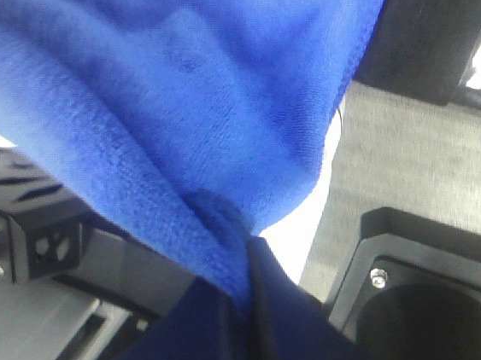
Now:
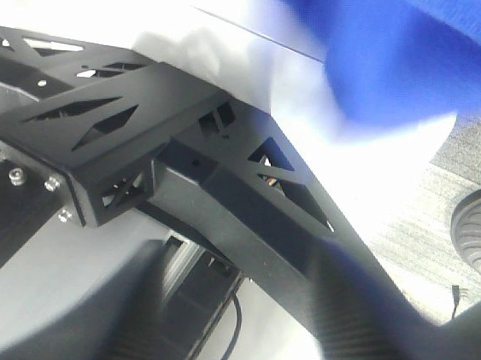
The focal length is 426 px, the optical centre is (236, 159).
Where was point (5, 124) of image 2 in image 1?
out of view
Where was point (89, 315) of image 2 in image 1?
on the gripper
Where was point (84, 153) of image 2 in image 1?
[22, 205]
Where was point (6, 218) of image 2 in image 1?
out of view
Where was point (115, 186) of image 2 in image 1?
[47, 240]
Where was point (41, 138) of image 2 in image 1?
out of view
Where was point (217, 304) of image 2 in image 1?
hidden
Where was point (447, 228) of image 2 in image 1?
hidden
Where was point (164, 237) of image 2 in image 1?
[86, 310]
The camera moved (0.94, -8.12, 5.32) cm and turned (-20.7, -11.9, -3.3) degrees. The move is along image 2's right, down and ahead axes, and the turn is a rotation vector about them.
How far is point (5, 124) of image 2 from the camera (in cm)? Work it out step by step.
Same point in image 1: out of view, so can't triangulate
Depth ≈ 25.8 cm
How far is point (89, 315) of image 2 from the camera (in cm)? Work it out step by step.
Same point in image 1: it moves with the camera, so can't triangulate
Depth ≈ 7.8 cm
